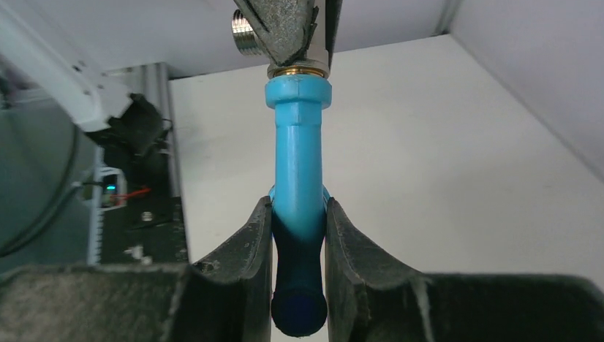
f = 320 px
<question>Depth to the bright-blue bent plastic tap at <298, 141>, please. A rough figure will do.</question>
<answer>5 inches</answer>
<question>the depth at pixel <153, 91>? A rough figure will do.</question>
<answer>26 inches</answer>
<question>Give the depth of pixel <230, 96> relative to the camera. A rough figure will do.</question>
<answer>26 inches</answer>
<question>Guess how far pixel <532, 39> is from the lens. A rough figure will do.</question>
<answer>25 inches</answer>
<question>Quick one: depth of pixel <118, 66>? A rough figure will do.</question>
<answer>27 inches</answer>
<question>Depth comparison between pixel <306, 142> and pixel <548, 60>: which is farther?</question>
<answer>pixel <548, 60></answer>
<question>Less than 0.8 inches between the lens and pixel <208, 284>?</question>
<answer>no</answer>
